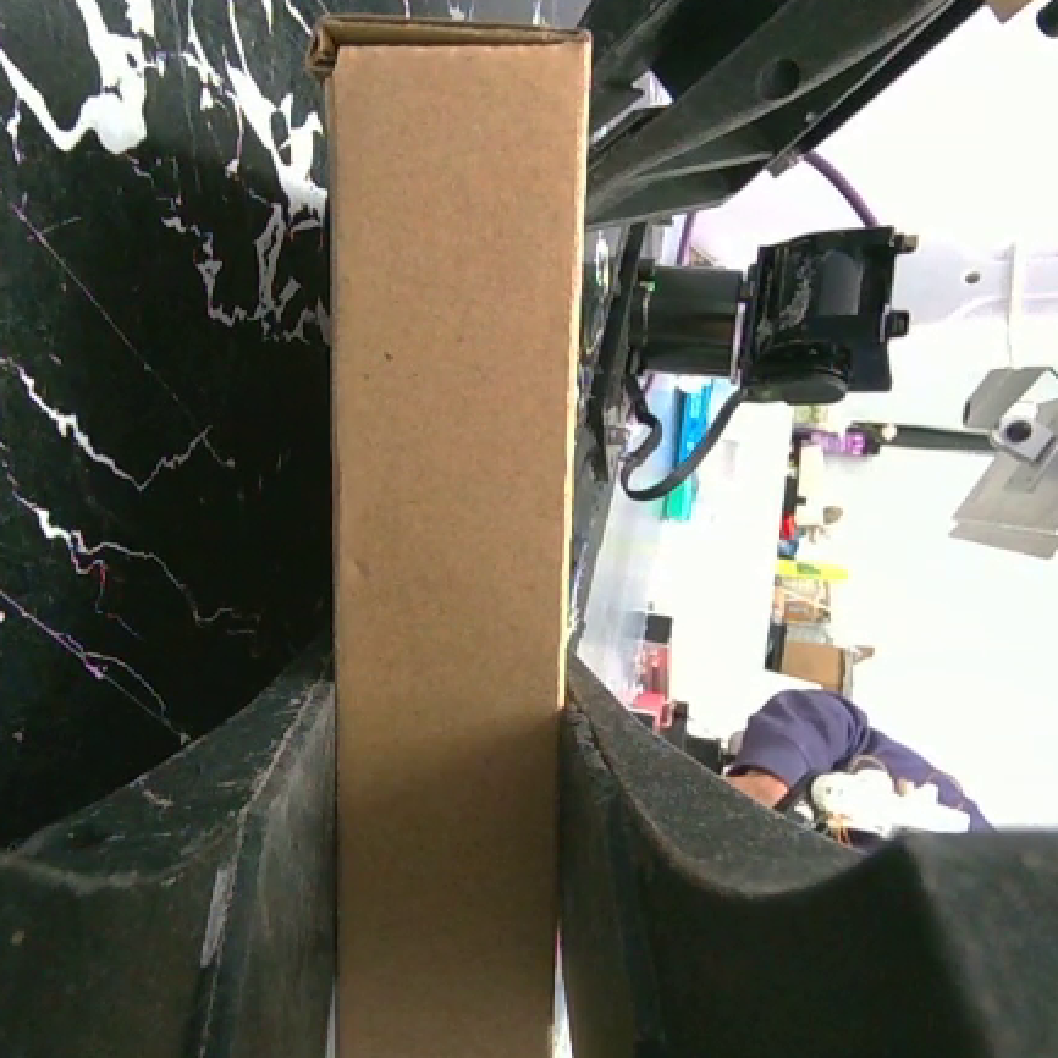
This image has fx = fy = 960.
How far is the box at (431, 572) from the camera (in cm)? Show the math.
Actual span ~ 2.7 cm
Opposite edges: (335, 572), (565, 572)
Span in pixels = 565 - 335 = 230 px
Distance from the camera = focal length * actual span / span in pixels = 960 * 2.7 / 230 = 11.3 cm
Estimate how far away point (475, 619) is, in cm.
11.5
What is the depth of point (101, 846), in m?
0.07
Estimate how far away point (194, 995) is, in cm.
6.3
